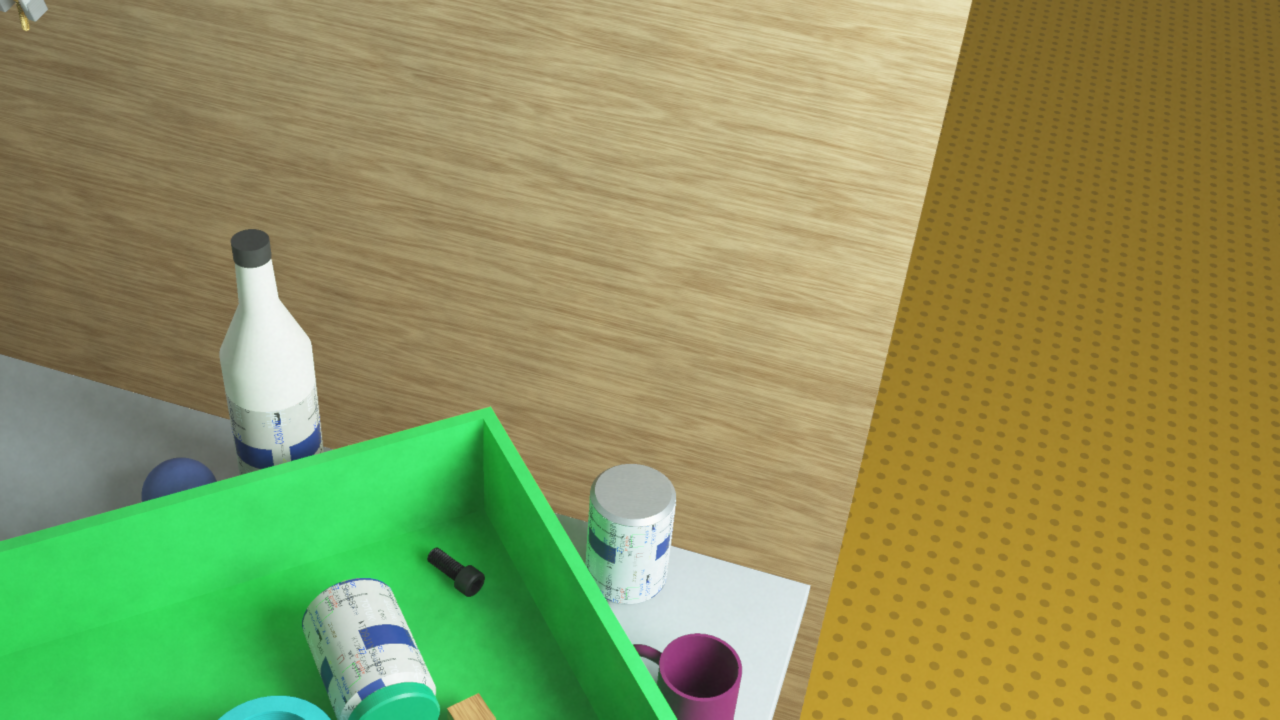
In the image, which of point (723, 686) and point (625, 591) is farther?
point (625, 591)

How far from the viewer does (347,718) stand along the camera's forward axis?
1064mm

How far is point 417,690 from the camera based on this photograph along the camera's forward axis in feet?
3.488

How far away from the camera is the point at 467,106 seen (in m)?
1.413

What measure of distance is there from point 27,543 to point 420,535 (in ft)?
1.103

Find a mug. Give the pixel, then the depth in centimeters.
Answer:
(697, 676), 114.8 centimeters

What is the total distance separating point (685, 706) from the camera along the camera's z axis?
1.074 meters

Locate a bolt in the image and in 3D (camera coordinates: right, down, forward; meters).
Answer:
[456,571], at (-0.162, 0.186, 1.222)

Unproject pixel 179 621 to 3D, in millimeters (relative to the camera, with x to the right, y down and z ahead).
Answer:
(-393, 223, 1183)

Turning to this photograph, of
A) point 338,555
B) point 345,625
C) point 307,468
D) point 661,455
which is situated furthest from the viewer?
point 661,455

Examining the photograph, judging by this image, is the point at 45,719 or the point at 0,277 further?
the point at 0,277

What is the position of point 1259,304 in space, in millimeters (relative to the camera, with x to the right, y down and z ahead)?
(1260, -113, 2821)

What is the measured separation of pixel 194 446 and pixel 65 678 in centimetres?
28.0

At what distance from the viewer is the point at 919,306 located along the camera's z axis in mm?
2740

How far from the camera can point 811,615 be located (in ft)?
5.655

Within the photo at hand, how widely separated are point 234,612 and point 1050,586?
4.695ft

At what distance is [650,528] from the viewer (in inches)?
45.98

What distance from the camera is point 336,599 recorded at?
3.660 feet

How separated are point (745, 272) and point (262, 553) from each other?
0.556 metres
